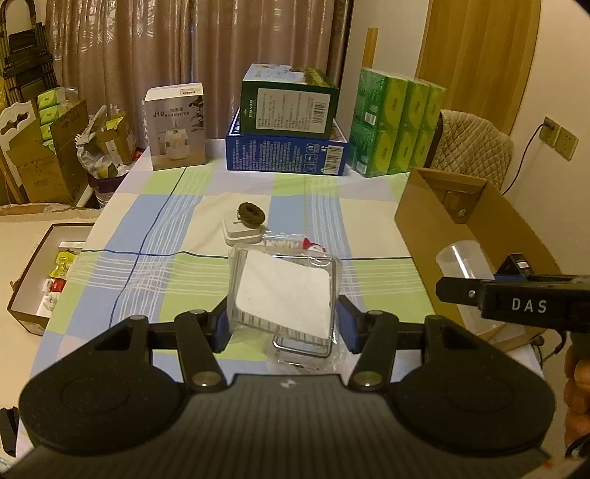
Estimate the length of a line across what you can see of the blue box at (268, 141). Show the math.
Real size ≈ 27.6 cm
Edge pixels: (225, 139), (348, 145)
Size in the image = √((348 - 225)² + (145 - 139)²) = 123 px
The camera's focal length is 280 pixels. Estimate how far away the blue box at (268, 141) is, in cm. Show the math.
Distance = focal length · real size / size in the image = 280 · 27.6 / 123 = 62.8 cm
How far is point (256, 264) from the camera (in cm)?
15.3
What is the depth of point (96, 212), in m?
0.842
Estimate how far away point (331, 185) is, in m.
0.616
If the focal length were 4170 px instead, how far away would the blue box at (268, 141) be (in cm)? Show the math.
Distance = focal length · real size / size in the image = 4170 · 27.6 / 123 = 935.7 cm
